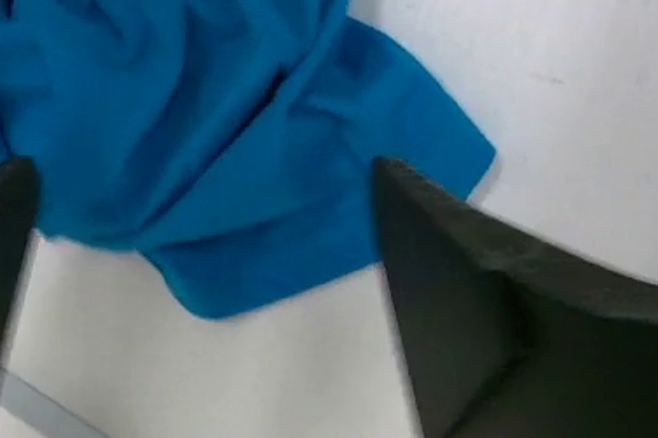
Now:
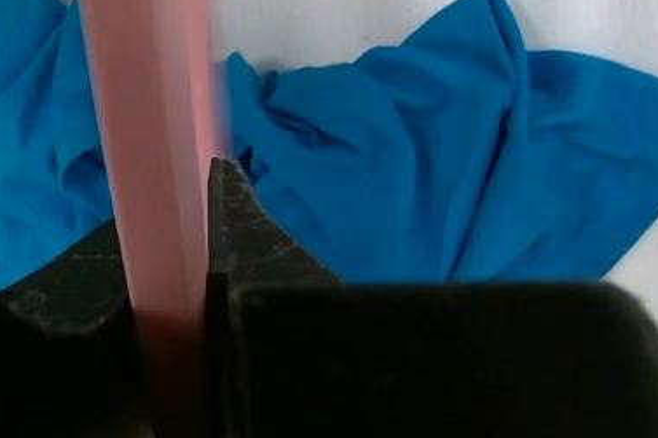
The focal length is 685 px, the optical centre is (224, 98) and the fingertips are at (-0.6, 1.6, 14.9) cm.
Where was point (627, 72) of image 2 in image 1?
[437, 92]
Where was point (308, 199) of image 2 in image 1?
[50, 65]
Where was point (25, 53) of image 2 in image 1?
out of view
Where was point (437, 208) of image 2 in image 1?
[165, 138]
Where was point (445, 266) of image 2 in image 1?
[152, 207]
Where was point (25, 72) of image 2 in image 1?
out of view
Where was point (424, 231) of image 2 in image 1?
[147, 159]
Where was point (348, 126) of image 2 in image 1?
[124, 7]
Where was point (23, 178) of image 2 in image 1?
out of view
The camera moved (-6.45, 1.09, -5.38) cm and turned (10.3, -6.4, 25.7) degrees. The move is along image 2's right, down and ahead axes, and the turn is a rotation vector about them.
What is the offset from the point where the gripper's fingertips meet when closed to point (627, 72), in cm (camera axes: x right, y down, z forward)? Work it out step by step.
Match in image 1: (437, 92)
Lens distortion: small
With the camera's turn undone = (437, 92) rotated by (-10.3, 6.4, -25.7) degrees = (525, 100)
Disparity in x = 525 - 627 = -102 px
Pixels from centre = 525 - 224 = 301 px
Depth = (focal length × move right - pixels from centre × move ahead) / disparity = (685 × (-6.45) - 301 × (-5.38)) / (-102) = (-4418.25 - (-1619.38)) / (-102) = -2798.87 / (-102) = 27.4 cm
Right of the camera = (x - centre x) × depth / focal length = (627 - 224) × 27.4 / 685 = 16.1 cm
Down from the camera = (y - centre y) × depth / focal length = (72 - 98) × 27.4 / 685 = -1.0 cm
From the fingertips = (right, down, depth) - fingertips = (16.1, -1.0, 27.4) - (-0.6, 1.6, 14.9) = (16.7, -2.6, 12.5) cm
Between the fingers? no
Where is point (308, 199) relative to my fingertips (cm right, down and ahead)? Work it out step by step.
Match in image 1: (50, 65)
Lens distortion: small
With the camera's turn undone = (50, 65) rotated by (-10.3, 6.4, -25.7) degrees = (155, 246)
Disparity in x = 155 - 308 = -153 px
Pixels from centre = 155 - 224 = -69 px
Depth = (focal length × move right - pixels from centre × move ahead) / disparity = (685 × (-6.45) - (-69) × (-5.38)) / (-153) = (-4418.25 - 371.22) / (-153) = -4789.47 / (-153) = 31.3 cm
Right of the camera = (x - centre x) × depth / focal length = (308 - 224) × 31.3 / 685 = 3.8 cm
Down from the camera = (y - centre y) × depth / focal length = (199 - 98) × 31.3 / 685 = 4.6 cm
From the fingertips = (right, down, depth) - fingertips = (3.8, 4.6, 31.3) - (-0.6, 1.6, 14.9) = (4.4, 3.0, 16.4) cm
Between the fingers? no
